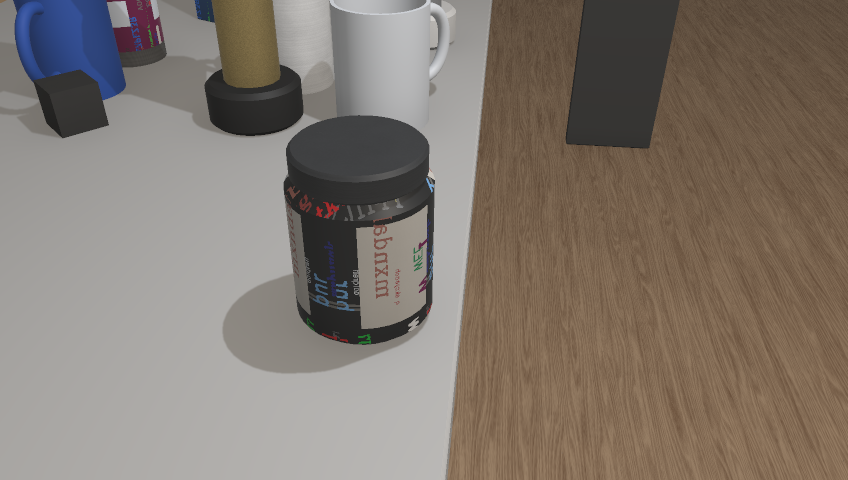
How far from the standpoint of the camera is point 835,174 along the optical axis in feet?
5.859

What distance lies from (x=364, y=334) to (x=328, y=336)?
0.019m

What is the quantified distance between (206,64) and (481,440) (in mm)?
681

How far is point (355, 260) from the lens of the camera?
1.076ft

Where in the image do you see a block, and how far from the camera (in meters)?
(71, 103), 0.550 meters

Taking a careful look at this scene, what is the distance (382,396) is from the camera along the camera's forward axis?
0.336m

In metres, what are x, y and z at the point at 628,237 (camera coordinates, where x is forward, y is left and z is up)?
(1.542, -0.441, 0.005)

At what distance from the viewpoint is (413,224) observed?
330 millimetres

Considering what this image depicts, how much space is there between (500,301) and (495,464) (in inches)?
14.94

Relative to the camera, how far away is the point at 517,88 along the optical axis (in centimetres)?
222.9

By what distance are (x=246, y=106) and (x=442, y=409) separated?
1.036 ft

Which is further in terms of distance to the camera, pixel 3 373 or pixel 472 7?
pixel 472 7

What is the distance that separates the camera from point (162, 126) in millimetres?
576

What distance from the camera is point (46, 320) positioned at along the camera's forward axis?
378 mm

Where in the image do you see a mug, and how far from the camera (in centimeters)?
(386, 57), 52.7 centimeters

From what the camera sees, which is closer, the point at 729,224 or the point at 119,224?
the point at 119,224

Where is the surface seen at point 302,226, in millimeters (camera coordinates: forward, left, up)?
(329, 56, 6)

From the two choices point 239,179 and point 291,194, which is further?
point 239,179

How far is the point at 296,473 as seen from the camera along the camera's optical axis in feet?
0.982
